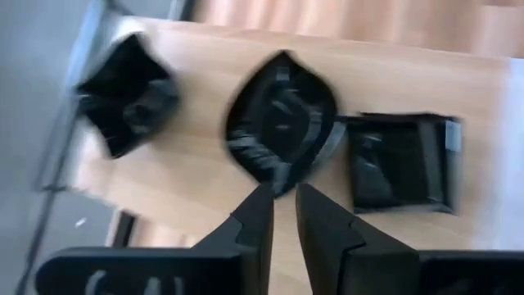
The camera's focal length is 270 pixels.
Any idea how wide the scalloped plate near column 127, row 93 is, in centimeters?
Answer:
Just about 7.9 centimeters.
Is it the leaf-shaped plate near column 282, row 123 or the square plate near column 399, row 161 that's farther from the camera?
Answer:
The leaf-shaped plate, it's more distant.
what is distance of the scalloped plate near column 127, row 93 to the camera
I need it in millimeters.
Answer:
Close to 252 millimeters.
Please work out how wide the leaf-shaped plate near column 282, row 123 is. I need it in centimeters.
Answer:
About 8.7 centimeters.
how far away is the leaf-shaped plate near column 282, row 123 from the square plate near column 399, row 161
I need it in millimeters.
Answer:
Roughly 91 millimeters in a straight line.
